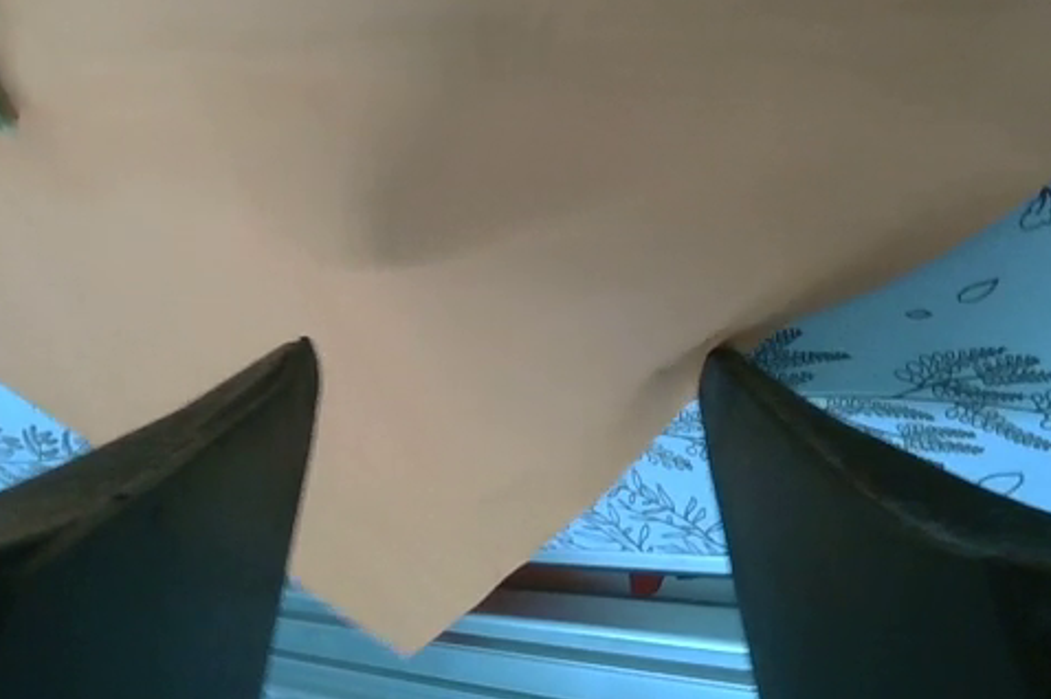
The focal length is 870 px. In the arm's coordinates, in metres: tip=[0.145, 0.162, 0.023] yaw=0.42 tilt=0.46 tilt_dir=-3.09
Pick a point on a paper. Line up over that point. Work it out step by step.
Paper: pixel (509, 67)
Spot straight below the gripper: (538, 315)
Error right in the image ≈ -0.006 m
Error up in the image ≈ 0.049 m
Image right, in the arm's axes = (cos(yaw), sin(yaw)) = (cos(0.42), sin(0.42)) = (0.913, 0.408)
Image up, in the arm's axes = (-sin(yaw), cos(yaw)) = (-0.408, 0.913)
Move = error right × image right + error up × image up = -0.006 × (0.913, 0.408) + 0.049 × (-0.408, 0.913) = (-0.025, 0.042) m
Target = tip + move = (0.145, 0.162) + (-0.025, 0.042) = (0.120, 0.204) m
Distance to move = √((-0.025)² + 0.042²) = 0.049 m
Lined up to begin with (within 0.02 m)? 0.049 ≥ 0.02, so no
